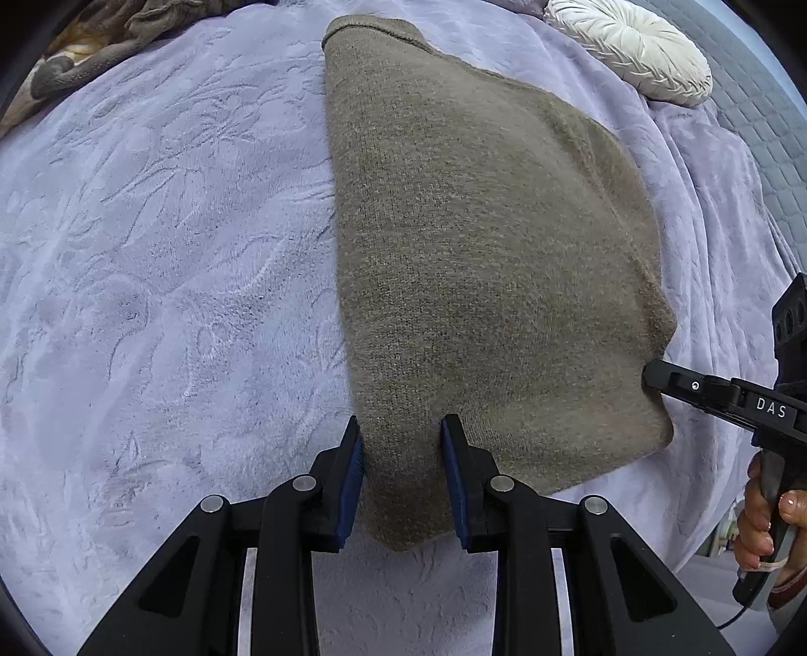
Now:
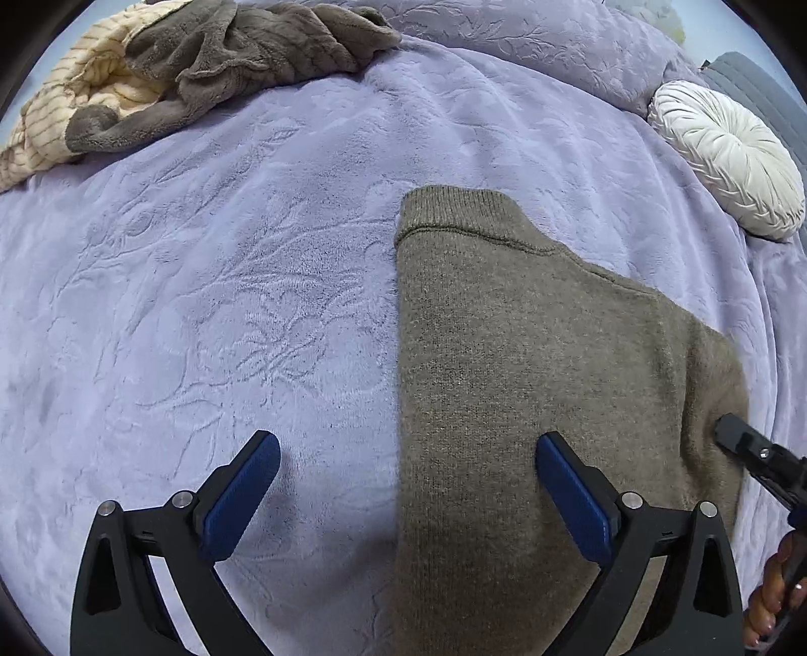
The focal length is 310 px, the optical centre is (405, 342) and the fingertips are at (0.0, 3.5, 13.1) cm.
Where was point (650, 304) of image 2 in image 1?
[539, 93]
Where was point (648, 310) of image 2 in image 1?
[539, 96]
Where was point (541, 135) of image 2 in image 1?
[427, 19]
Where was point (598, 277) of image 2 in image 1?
[488, 75]
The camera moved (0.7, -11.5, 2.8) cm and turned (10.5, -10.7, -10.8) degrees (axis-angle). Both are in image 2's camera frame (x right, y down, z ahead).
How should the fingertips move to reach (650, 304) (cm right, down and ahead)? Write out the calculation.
Same point in image 1: (539, 93)
Lens distortion: too large to triangulate
Depth ≈ 14.3 cm
Right of the camera ≈ 14.7 cm
Down from the camera ≈ -2.3 cm
From the fingertips = (right, down, depth) - fingertips = (14.7, -2.3, 14.3) - (0.0, 3.5, 13.1) = (14.7, -5.8, 1.2) cm
Between the fingers? no
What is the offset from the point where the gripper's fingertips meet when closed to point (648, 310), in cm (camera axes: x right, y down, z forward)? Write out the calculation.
Same point in image 1: (539, 96)
Lens distortion: too large to triangulate
Depth ≈ 14.3 cm
Right of the camera ≈ 14.5 cm
Down from the camera ≈ -1.9 cm
From the fingertips = (right, down, depth) - fingertips = (14.5, -1.9, 14.3) - (0.0, 3.5, 13.1) = (14.5, -5.4, 1.2) cm
Between the fingers? no
